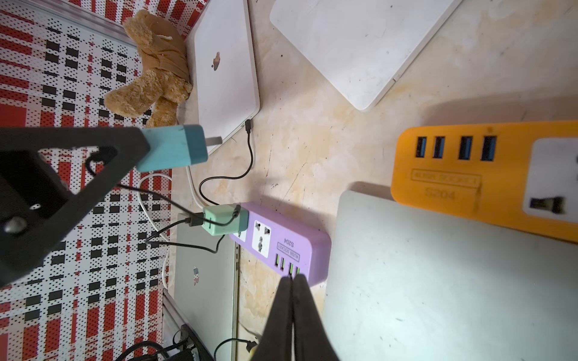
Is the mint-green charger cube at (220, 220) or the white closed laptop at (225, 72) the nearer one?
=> The mint-green charger cube
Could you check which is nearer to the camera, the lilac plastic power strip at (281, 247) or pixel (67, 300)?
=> The lilac plastic power strip at (281, 247)
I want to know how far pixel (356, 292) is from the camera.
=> About 17.4 centimeters
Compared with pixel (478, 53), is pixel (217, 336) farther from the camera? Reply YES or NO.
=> YES
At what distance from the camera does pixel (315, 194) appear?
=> About 22.7 centimeters
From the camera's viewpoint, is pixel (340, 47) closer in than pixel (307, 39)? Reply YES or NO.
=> YES
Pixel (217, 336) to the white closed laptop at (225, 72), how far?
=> About 44.2 centimeters
